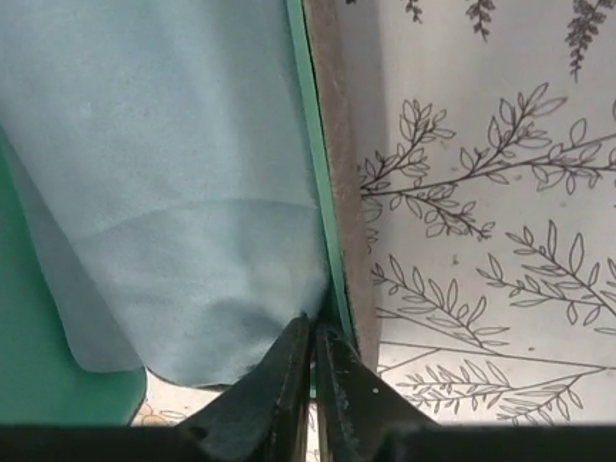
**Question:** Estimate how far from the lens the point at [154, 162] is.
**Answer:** About 13.0 centimeters

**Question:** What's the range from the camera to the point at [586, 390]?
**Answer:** About 13.8 centimeters

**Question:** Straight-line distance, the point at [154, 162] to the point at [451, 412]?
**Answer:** About 10.6 centimeters

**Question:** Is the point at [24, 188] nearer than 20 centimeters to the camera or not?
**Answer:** Yes

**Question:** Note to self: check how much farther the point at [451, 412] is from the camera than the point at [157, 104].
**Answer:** About 3.3 centimeters

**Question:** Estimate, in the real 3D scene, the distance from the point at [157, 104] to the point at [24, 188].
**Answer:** About 4.8 centimeters

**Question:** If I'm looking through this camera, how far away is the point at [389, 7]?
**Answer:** About 10.6 centimeters

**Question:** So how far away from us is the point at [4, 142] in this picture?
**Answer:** About 13.9 centimeters

